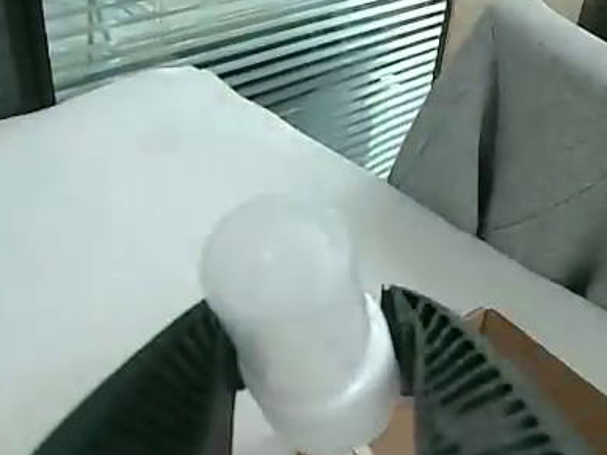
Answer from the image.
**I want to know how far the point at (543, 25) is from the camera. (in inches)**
I'd say 18.0 inches.

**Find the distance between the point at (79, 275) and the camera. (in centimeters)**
Around 53.1 centimeters.

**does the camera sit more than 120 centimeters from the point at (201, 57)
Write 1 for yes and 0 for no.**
0

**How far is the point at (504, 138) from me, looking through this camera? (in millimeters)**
It's 527 millimeters away.

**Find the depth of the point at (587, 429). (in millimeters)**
421 millimeters from the camera.

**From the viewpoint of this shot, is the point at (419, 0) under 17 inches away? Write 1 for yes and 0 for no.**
0

